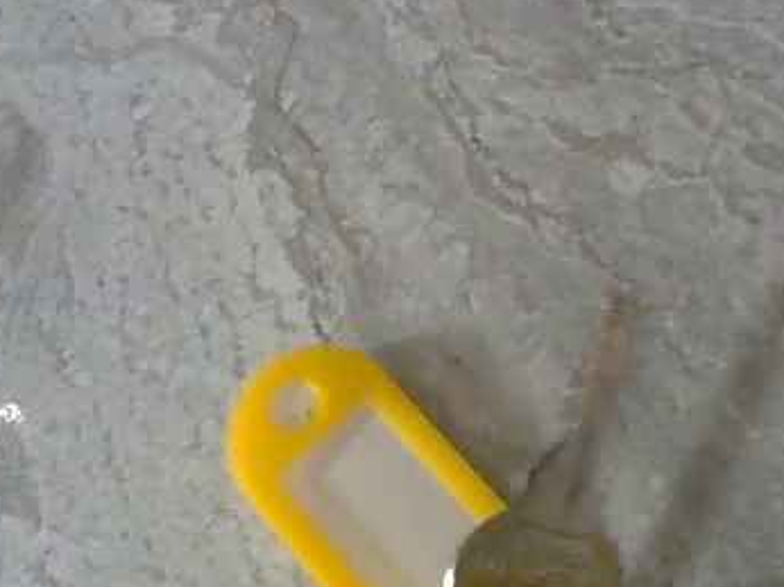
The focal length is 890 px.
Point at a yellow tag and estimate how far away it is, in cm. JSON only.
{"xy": [356, 495], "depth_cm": 10.5}
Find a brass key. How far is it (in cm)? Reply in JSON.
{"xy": [544, 567], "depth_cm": 9.8}
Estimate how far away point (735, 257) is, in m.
0.102
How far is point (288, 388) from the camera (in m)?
0.110
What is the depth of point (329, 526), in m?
0.105
